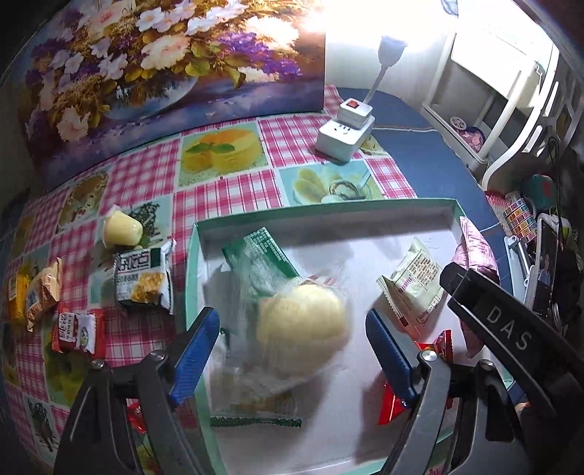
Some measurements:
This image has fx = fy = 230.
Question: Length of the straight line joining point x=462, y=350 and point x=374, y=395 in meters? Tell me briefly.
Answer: About 0.107 m apart.

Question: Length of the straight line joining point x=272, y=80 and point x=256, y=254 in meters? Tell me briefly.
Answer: About 0.275 m apart.

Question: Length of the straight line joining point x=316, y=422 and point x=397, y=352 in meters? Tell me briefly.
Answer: About 0.114 m apart.

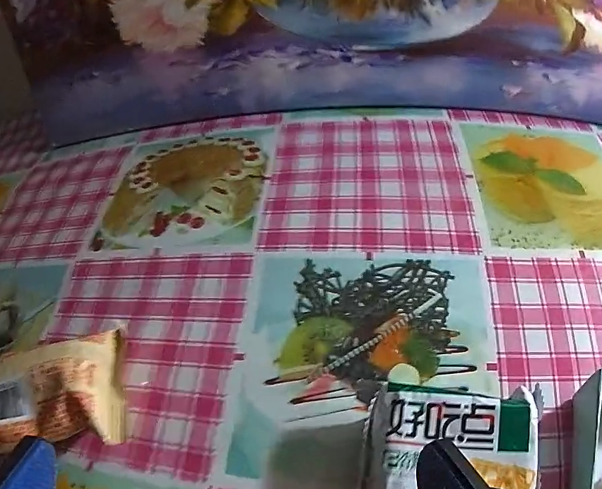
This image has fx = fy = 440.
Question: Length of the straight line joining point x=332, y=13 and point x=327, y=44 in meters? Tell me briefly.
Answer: About 0.024 m apart.

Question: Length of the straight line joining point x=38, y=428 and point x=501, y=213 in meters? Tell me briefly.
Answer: About 0.261 m apart.

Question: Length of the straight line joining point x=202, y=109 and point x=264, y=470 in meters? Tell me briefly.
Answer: About 0.272 m apart.

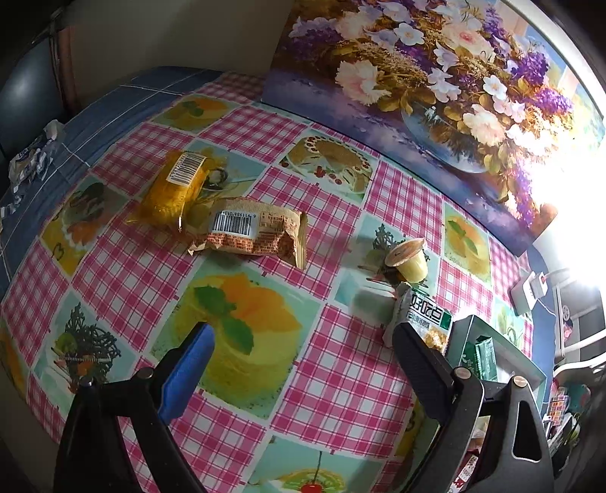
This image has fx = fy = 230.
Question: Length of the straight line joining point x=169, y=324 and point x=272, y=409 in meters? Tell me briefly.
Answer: About 0.110 m apart.

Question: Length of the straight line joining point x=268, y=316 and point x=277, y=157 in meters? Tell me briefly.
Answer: About 0.196 m apart.

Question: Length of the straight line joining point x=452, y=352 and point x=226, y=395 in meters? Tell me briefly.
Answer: About 0.225 m apart.

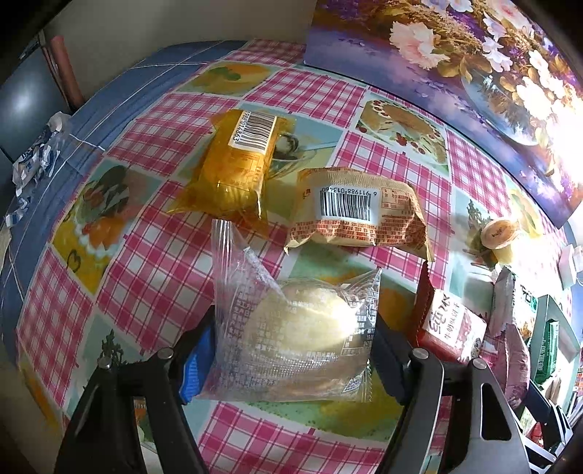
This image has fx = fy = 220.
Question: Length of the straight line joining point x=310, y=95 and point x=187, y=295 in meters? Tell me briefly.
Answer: About 0.244 m apart.

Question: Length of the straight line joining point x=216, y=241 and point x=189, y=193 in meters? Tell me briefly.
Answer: About 0.051 m apart.

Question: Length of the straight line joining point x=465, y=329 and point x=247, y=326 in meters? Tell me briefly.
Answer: About 0.135 m apart.

